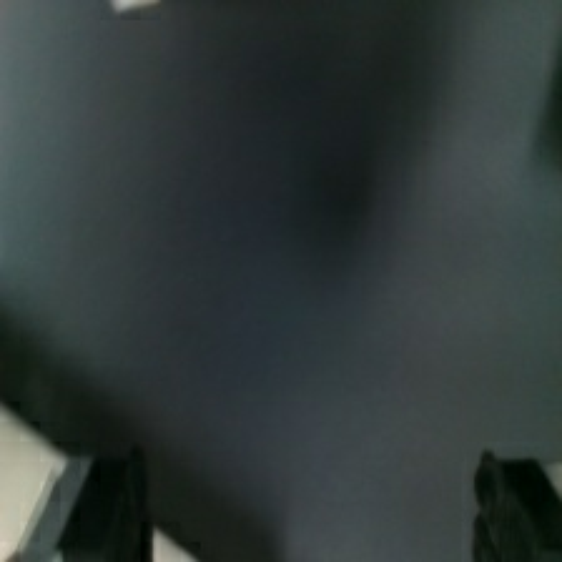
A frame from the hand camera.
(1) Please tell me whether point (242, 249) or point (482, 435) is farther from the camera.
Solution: Point (482, 435).
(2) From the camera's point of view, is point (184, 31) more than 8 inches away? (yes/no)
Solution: No.
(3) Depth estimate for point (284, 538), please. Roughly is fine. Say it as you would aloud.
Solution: Six inches.
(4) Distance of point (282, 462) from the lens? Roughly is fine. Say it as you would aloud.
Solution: Six inches.
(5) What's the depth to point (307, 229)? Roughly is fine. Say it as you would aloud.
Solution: Five inches.
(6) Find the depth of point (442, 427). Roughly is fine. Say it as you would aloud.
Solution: Six inches.
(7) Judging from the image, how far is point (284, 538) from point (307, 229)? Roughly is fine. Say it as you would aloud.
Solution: Three inches.
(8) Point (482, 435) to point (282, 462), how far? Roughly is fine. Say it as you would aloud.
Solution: Three inches.
